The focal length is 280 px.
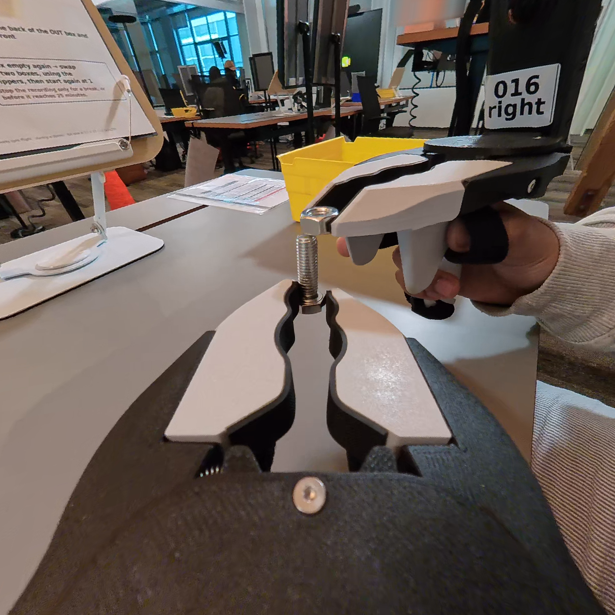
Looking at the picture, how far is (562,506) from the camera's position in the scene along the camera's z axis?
0.21 meters

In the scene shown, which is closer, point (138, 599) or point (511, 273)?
point (138, 599)

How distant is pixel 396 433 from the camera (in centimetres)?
6.4

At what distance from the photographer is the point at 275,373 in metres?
0.08

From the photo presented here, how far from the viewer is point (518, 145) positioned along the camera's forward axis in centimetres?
13.6

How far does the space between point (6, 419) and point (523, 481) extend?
0.32m

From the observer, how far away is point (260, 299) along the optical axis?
113 mm

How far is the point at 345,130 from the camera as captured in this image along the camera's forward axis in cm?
334.0

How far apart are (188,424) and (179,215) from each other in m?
0.58

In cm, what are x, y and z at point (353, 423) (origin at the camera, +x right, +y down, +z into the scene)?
(1.2, 2.9, 6.8)

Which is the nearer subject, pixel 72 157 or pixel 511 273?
pixel 511 273

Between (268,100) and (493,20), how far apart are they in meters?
3.95

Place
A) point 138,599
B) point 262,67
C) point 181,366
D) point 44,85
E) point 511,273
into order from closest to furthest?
point 138,599, point 181,366, point 511,273, point 44,85, point 262,67

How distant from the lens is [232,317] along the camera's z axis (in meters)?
0.10

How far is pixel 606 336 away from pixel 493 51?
0.632 ft

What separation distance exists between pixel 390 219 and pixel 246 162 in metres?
4.80

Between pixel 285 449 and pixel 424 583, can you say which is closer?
pixel 424 583

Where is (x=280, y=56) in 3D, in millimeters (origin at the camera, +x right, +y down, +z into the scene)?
(-89, -824, 910)

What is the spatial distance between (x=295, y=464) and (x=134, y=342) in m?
0.20

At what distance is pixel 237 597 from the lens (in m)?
0.04

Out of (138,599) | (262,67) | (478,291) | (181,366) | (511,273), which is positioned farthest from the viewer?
(262,67)

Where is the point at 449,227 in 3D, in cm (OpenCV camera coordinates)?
(7.2, -4.0, 13.7)

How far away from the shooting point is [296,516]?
1.87 inches
